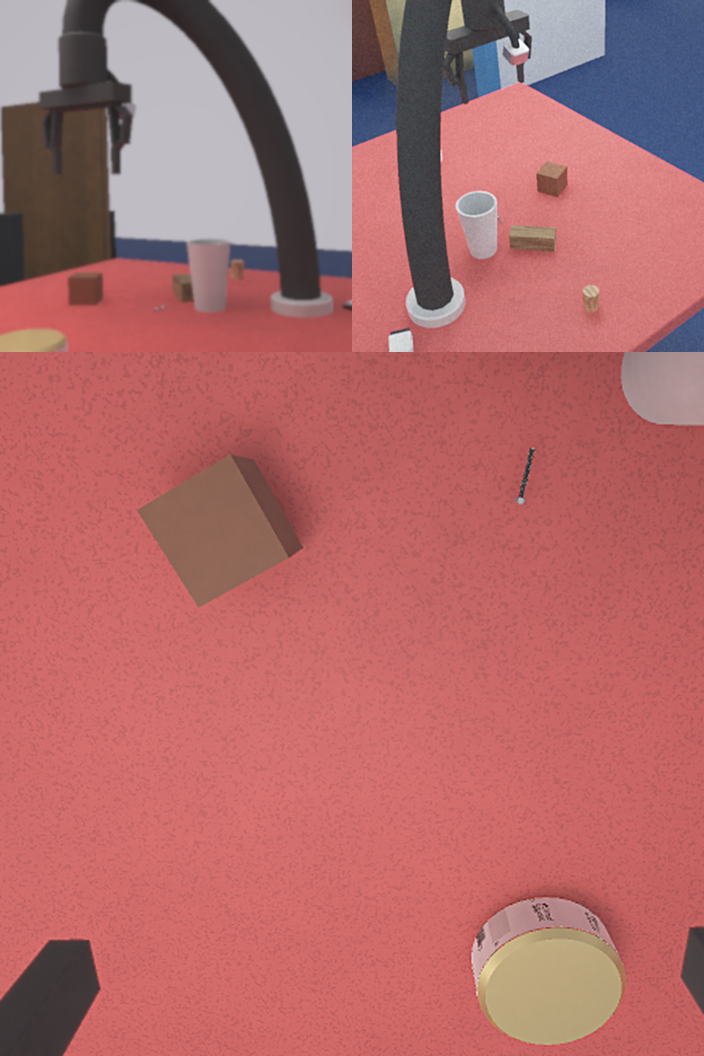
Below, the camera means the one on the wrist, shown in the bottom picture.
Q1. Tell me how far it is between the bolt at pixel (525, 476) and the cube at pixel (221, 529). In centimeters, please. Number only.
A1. 14.0

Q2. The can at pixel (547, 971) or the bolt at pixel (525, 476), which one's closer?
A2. bolt

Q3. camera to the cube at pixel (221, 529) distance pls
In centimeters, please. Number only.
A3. 25.0

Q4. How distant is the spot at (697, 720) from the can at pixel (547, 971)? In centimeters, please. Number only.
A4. 16.1

